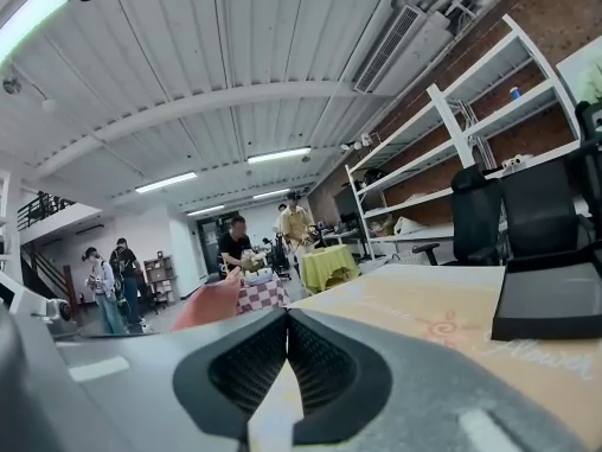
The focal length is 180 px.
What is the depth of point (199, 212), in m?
5.078
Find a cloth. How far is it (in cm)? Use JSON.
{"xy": [335, 261], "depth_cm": 196.3}
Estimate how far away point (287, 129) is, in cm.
310.0
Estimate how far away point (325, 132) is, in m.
3.450
